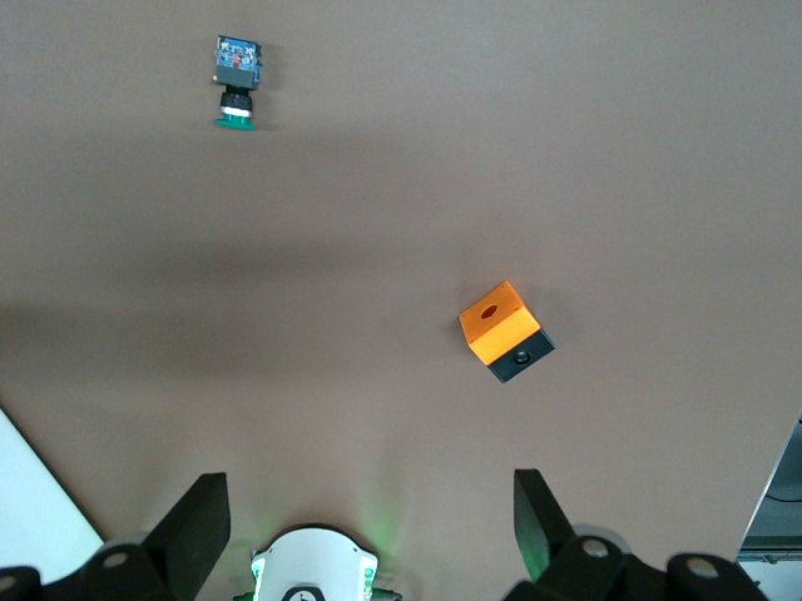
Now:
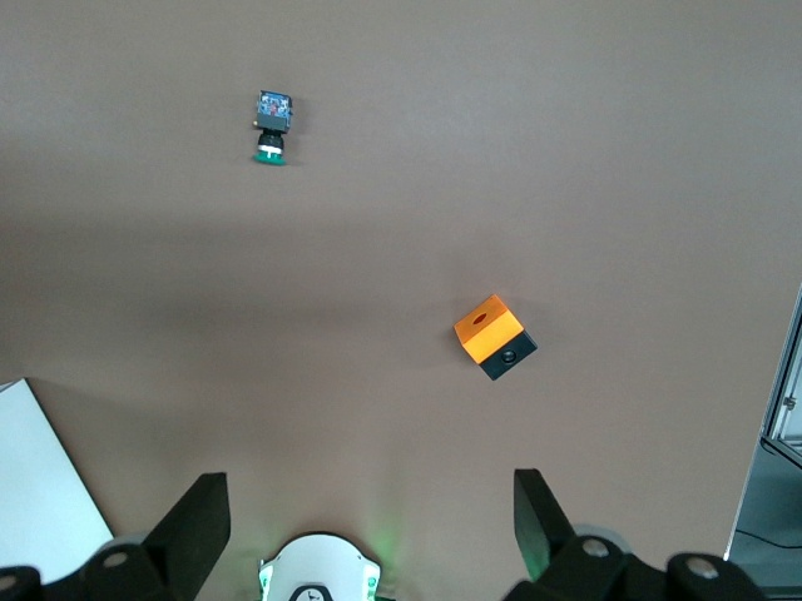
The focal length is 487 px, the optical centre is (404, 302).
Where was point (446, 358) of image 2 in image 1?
[450, 351]
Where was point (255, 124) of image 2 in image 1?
[214, 79]
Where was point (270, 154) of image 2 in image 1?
[235, 118]
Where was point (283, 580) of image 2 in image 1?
[276, 578]
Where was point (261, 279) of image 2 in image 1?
[235, 265]
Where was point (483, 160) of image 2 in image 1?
[497, 123]
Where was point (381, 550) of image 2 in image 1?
[378, 540]
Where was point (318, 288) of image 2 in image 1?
[302, 274]
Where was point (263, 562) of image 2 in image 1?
[255, 553]
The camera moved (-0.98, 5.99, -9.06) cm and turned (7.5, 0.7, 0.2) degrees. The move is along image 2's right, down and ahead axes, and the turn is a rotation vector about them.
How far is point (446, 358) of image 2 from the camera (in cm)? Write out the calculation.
In image 1: (450, 351)
Lens distortion: small
Without the rotation = (450, 351) rotated by (-7.5, -0.7, -0.2) degrees = (445, 416)
Disparity in y = 416 - 358 = 58 px
Pixels from centre = 416 - 302 = 114 px
Depth = (focal length * move down - pixels from centre * move ahead) / disparity = (487 * 5.99 - 114 * (-9.06)) / 58 = (2917.13 - (-1032.84)) / 58 = 3949.97 / 58 = 68.1 cm
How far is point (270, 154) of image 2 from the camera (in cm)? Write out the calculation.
In image 1: (235, 118)
Lens distortion: small
Without the rotation = (235, 118) rotated by (-7.5, -0.7, -0.2) degrees = (235, 188)
Disparity in x = 235 - 270 = -35 px
Pixels from centre = 235 - 404 = -169 px
Depth = (focal length * move right - pixels from centre * move ahead) / disparity = (487 * (-0.98) - (-169) * (-9.06)) / (-35) = (-477.26 - 1531.14) / (-35) = -2008.4 / (-35) = 57.4 cm
